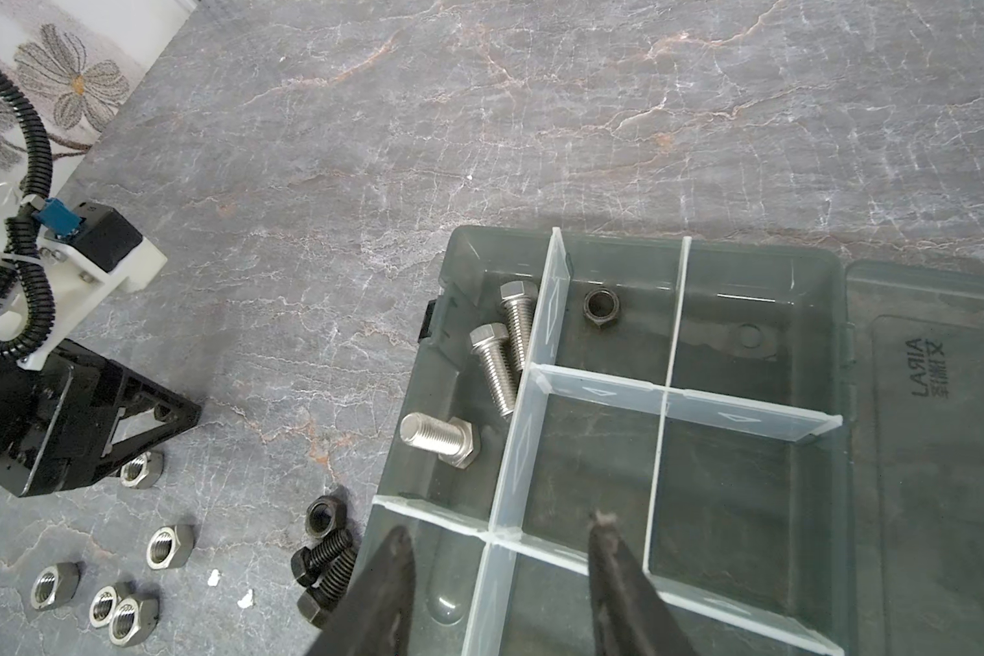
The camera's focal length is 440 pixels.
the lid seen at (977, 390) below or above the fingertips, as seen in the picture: Above.
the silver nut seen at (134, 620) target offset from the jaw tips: Left: 9 inches, down: 8 inches, forward: 4 inches.
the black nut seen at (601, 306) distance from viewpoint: 10 inches.
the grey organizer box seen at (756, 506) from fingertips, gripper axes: Right: 5 inches, down: 3 inches, forward: 3 inches.
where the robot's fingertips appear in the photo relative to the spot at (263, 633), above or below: Above.
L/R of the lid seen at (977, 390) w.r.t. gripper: Right.
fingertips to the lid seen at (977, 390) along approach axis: 4 inches.
